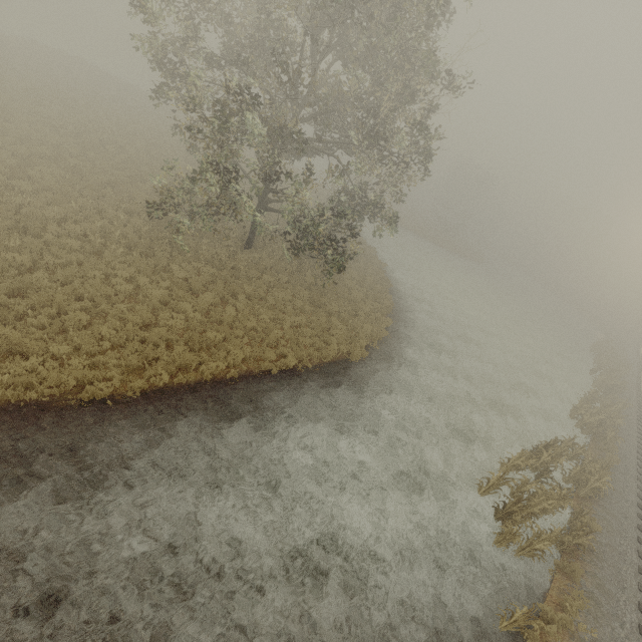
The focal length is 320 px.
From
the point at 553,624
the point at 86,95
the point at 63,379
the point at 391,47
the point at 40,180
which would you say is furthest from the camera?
the point at 86,95

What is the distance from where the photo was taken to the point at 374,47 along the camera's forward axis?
512 inches

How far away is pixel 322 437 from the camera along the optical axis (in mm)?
11609

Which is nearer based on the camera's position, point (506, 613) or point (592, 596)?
point (506, 613)

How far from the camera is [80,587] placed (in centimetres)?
625

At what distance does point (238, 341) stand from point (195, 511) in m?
6.17

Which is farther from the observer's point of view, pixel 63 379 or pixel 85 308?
pixel 85 308

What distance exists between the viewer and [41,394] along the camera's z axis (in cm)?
848

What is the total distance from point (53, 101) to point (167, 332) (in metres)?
25.6

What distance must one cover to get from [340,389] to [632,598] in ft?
40.0

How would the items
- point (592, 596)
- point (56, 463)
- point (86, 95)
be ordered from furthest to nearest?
point (86, 95)
point (592, 596)
point (56, 463)

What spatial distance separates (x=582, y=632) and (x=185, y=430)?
13.1 meters

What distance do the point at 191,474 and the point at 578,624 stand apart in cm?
1221

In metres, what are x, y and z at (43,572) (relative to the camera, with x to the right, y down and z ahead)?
(-5.34, 4.84, 6.18)

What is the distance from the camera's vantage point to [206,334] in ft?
40.7

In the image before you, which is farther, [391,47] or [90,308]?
[391,47]

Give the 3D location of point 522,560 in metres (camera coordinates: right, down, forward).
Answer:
(7.07, 8.41, 11.29)

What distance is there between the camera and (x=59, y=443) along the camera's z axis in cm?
786

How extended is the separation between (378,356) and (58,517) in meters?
13.8

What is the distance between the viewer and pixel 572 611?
32.4 ft

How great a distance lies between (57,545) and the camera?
21.5 ft
